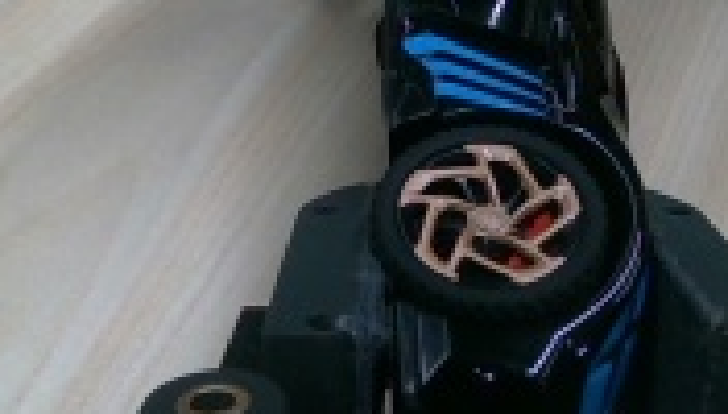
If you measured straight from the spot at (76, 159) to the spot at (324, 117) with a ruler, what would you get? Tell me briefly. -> Approximately 48 mm.
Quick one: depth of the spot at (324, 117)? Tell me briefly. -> 180 mm.
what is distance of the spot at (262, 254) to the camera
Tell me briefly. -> 161 mm or so.
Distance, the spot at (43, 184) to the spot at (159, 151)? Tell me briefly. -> 22 mm or so.
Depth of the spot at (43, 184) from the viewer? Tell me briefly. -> It's 173 mm away.
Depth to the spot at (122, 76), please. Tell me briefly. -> Maybe 190 mm.
